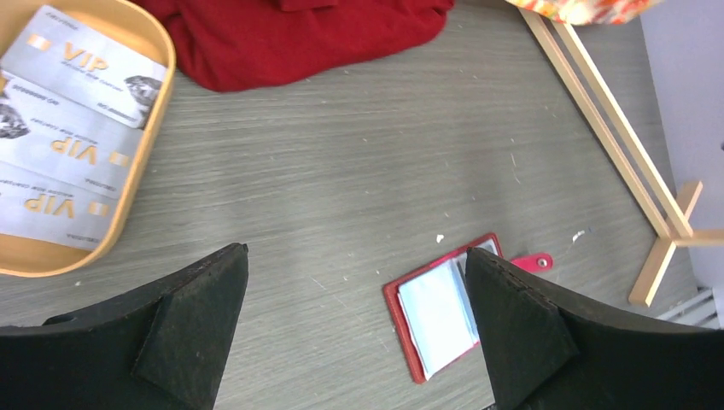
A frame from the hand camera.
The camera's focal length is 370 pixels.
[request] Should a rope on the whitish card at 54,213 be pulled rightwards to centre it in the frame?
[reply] yes
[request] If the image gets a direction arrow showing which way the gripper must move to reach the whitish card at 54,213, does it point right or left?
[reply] left
